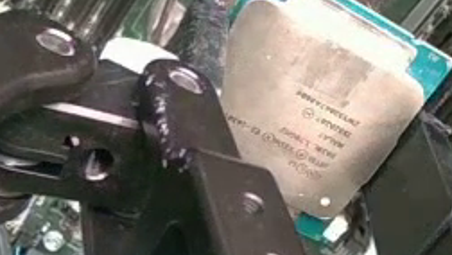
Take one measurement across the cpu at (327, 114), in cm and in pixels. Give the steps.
Real size ≈ 4.0 cm
Opposite edges: (227, 52), (390, 153)
Apparent size = √((390 − 227)² + (153 − 52)²) = 192 px
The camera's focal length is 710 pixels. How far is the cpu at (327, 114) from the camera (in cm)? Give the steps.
Depth = focal length × real size / apparent size = 710 × 4.0 / 192 = 14.8 cm
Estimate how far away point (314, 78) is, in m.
0.141
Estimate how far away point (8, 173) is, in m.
0.099
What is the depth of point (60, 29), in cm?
10.7
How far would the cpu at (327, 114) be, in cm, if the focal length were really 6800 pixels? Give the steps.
Depth = focal length × real size / apparent size = 6800 × 4.0 / 192 = 141.7 cm
